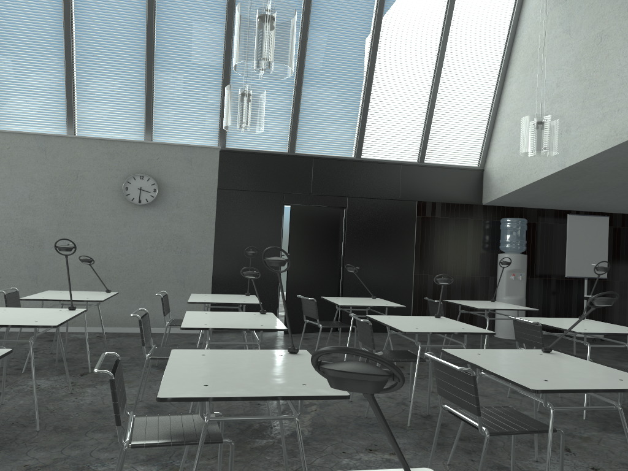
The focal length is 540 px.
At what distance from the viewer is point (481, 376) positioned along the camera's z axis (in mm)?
2992

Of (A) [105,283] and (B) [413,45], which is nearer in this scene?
(A) [105,283]

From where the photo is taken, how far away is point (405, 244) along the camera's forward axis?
8.12 meters

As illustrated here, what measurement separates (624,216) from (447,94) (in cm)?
369

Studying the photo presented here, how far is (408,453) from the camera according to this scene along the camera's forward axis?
10.7 ft

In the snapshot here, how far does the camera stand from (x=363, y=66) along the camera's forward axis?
7.61 metres

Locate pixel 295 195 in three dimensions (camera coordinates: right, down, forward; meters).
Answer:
(-0.27, -0.57, 7.81)

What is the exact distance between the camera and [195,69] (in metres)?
7.28

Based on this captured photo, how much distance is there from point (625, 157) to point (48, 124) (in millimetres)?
7102

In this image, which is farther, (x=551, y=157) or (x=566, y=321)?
(x=551, y=157)

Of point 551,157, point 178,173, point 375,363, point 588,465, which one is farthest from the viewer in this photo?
point 178,173

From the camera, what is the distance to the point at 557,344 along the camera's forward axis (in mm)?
7648

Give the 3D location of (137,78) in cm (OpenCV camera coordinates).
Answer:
(-233, -207, 719)

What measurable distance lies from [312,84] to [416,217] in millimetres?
2467

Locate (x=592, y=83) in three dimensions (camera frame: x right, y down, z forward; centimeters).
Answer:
(314, -171, 613)

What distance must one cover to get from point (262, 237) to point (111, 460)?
489 cm

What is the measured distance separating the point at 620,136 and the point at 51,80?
6788 millimetres

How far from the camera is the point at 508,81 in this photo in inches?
311

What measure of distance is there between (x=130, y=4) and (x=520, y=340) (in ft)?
19.9

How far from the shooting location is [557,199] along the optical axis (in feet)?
26.2

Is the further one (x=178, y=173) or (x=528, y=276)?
(x=528, y=276)

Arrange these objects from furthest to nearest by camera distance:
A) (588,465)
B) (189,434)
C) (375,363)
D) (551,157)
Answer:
(551,157) > (375,363) > (588,465) > (189,434)

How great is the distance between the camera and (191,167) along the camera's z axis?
7326 mm
